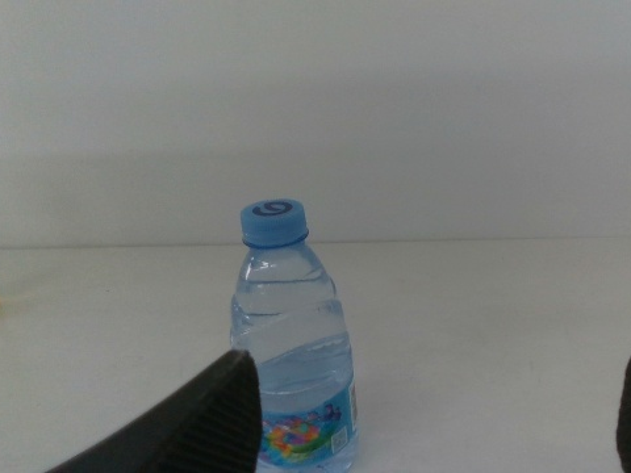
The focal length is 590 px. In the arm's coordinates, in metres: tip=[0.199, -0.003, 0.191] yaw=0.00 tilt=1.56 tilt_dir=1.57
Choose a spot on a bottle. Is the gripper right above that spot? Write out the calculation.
Bottle: at (287, 315)
Going straight down, the gripper lands: below the picture
Error right in the picture ≈ -0.074 m
Error up in the picture ≈ 0.172 m
Picture right, in the arm's axes = (cos(yaw), sin(yaw)) = (cos(0.00), sin(0.00)) = (1.000, 0.000)
Picture up, in the arm's axes = (-sin(yaw), cos(yaw)) = (0.000, 1.000)
Move = error right * picture right + error up * picture up = -0.074 * (1.000, 0.000) + 0.172 * (0.000, 1.000) = (-0.074, 0.172) m
Target = tip + move = (0.199, -0.003) + (-0.074, 0.172) = (0.125, 0.169) m
Distance to move = sqrt((-0.074)^2 + 0.172^2) = 0.187 m
Lined up (within 0.02 m)? 0.187 >= 0.02, so no
